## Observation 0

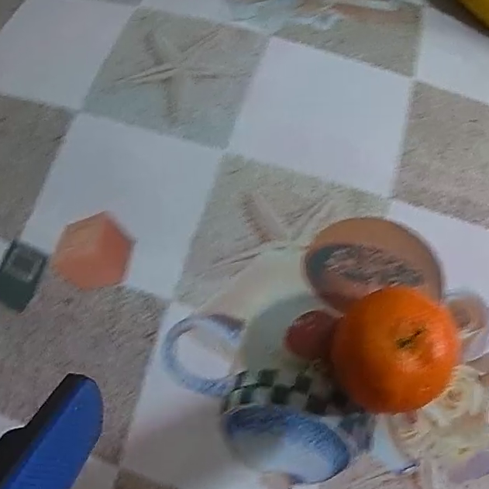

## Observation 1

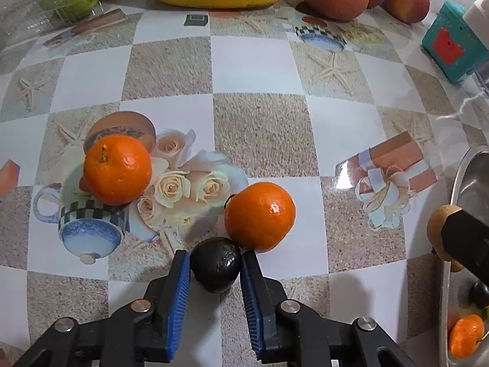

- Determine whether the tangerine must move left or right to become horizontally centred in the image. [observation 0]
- Left
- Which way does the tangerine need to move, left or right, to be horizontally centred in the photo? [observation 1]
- Right
